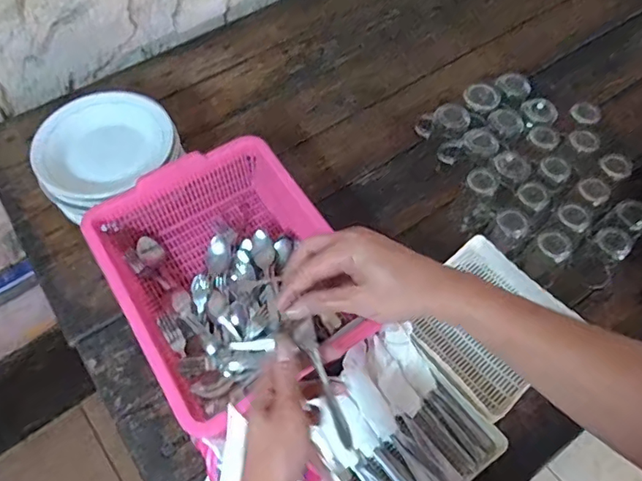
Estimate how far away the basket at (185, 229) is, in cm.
79.8
